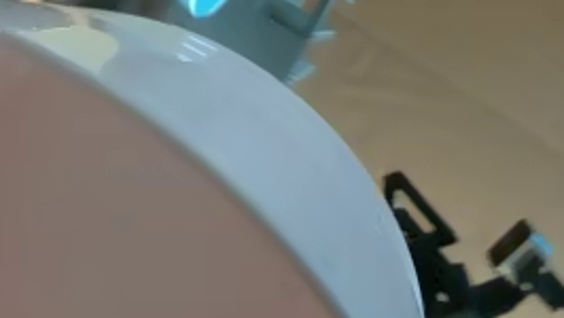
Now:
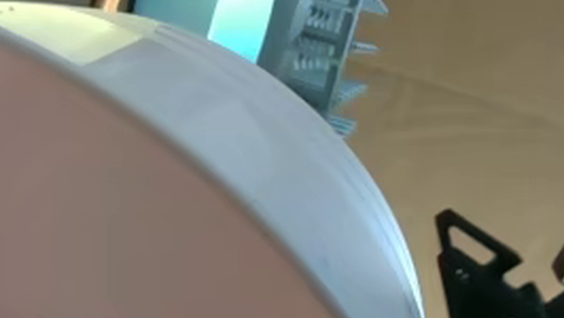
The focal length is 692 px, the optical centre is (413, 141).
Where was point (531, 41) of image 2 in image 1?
[505, 34]
